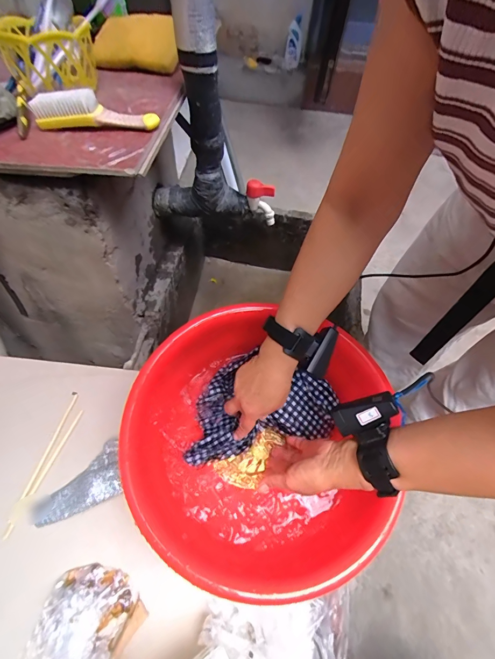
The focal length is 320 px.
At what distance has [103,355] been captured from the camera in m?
0.788

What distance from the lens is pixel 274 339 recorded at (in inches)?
15.83

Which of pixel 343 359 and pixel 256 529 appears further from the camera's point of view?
pixel 343 359

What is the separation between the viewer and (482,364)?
22.88 inches

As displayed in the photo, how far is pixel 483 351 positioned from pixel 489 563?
674 mm

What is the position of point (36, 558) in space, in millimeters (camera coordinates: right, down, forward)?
(-303, 330, 462)

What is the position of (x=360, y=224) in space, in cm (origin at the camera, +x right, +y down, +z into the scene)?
(12.1, -11.2, 34.2)

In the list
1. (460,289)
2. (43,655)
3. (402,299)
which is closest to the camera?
(43,655)

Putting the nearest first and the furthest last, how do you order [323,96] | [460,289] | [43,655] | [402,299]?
[43,655] → [460,289] → [402,299] → [323,96]

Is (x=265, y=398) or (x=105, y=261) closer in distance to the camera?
(x=265, y=398)

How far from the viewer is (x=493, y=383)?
21.36 inches

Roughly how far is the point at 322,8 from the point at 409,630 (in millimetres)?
2900

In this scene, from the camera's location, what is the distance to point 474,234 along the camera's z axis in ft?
1.552

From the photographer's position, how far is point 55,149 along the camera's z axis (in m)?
0.406

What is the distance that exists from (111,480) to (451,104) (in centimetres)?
57.9

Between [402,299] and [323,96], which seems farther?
[323,96]

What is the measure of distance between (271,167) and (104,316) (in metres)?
1.484

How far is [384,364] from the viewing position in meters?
0.830

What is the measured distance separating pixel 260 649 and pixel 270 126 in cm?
226.1

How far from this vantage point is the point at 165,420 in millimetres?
504

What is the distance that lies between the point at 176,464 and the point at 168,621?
19.1 centimetres

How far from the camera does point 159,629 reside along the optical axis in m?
0.419

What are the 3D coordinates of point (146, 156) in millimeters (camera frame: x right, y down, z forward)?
(-128, -218, 404)
